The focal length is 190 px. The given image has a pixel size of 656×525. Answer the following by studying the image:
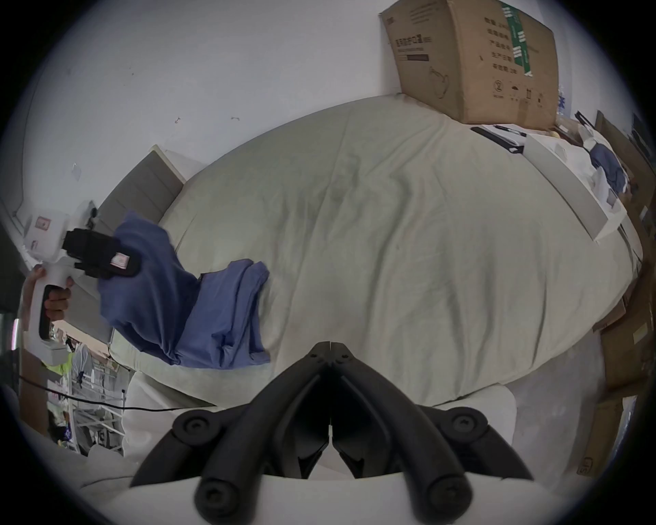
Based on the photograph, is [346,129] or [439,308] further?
[346,129]

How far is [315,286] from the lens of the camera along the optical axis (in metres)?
0.258

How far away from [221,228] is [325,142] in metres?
0.383

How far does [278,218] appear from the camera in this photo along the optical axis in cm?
36.7

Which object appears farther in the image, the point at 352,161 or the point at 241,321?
the point at 352,161

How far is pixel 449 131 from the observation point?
0.381 meters

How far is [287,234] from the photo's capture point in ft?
1.088

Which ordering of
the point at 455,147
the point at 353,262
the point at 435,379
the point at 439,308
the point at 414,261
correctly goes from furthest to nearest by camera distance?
the point at 455,147
the point at 353,262
the point at 414,261
the point at 439,308
the point at 435,379

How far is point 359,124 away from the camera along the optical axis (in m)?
0.537

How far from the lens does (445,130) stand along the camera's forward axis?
0.388 meters

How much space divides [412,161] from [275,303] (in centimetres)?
36.9

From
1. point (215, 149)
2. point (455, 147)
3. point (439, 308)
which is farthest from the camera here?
point (215, 149)

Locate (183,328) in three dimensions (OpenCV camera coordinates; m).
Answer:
(-0.260, 0.118, 0.277)

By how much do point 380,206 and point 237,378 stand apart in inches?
13.22

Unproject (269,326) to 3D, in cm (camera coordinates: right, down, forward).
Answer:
(-7.9, 8.7, 24.8)

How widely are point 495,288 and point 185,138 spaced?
1.542m

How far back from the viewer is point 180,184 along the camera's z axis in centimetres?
103.6

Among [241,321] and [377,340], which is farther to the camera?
[241,321]

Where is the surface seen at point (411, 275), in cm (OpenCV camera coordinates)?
(10.2, 1.5, 22.2)

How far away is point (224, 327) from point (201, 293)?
12.3 cm

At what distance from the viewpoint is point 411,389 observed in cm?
15.9

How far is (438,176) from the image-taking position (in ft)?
0.974

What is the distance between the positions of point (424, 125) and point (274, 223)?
501 millimetres
